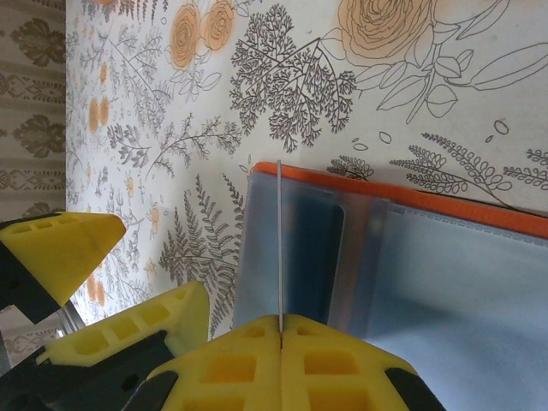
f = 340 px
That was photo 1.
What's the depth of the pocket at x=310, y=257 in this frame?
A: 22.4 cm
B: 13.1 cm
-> B: 13.1 cm
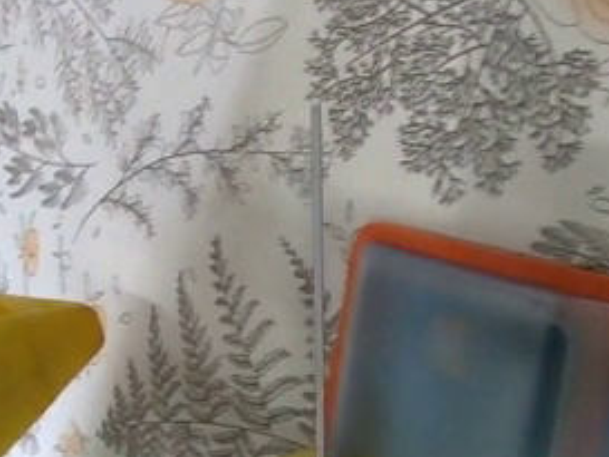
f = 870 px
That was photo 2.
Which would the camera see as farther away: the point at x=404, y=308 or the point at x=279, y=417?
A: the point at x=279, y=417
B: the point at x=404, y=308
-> A: the point at x=279, y=417
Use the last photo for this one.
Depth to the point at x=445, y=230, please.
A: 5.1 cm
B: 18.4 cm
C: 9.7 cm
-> B: 18.4 cm
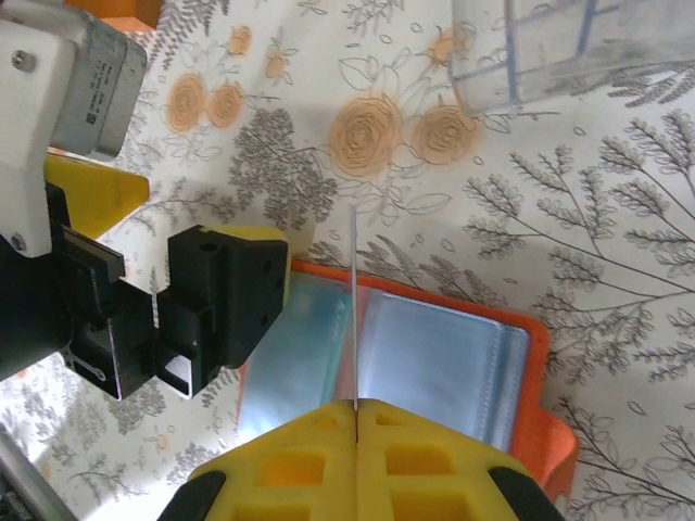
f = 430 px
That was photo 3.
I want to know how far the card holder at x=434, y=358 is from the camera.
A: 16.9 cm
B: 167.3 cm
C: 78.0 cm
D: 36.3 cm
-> A: 16.9 cm
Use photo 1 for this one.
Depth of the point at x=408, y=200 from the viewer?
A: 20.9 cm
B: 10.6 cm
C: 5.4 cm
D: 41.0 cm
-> B: 10.6 cm
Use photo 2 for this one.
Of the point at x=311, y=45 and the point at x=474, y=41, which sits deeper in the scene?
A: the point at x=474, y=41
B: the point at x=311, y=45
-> B: the point at x=311, y=45
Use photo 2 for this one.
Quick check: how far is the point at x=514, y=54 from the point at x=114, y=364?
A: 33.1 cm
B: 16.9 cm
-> B: 16.9 cm
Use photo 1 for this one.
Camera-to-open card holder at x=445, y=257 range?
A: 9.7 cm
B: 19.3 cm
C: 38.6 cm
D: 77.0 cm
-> A: 9.7 cm
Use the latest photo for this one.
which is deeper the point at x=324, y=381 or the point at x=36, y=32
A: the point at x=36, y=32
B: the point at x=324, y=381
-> B: the point at x=324, y=381
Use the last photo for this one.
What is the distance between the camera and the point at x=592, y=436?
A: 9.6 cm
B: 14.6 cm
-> B: 14.6 cm
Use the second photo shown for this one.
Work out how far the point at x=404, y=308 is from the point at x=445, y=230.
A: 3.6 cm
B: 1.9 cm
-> B: 1.9 cm
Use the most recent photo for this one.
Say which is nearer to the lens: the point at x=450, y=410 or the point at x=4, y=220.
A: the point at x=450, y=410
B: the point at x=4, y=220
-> B: the point at x=4, y=220
